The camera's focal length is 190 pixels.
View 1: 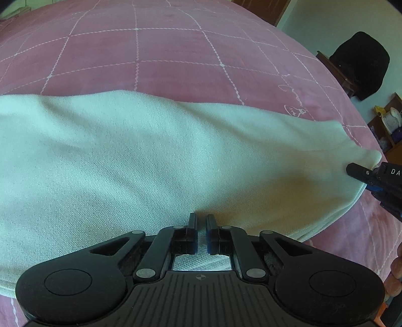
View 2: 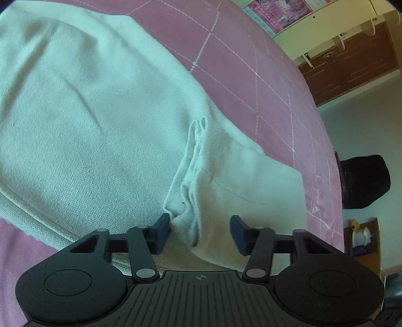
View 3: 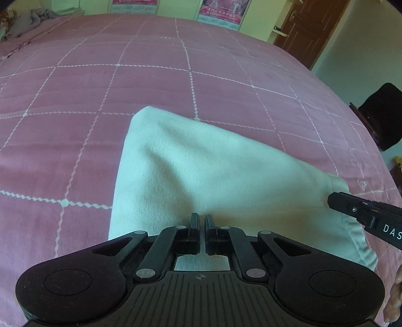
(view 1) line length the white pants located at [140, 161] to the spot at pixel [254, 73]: 29.6 cm
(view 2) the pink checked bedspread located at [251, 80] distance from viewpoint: 40.2 cm
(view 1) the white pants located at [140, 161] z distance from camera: 14.6 cm
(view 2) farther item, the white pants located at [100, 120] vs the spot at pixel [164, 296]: the white pants located at [100, 120]
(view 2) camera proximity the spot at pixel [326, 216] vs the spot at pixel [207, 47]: the spot at pixel [207, 47]
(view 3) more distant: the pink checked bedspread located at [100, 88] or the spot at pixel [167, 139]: the pink checked bedspread located at [100, 88]
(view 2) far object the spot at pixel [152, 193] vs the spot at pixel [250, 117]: the spot at pixel [250, 117]
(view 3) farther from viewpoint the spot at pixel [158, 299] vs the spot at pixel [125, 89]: the spot at pixel [125, 89]
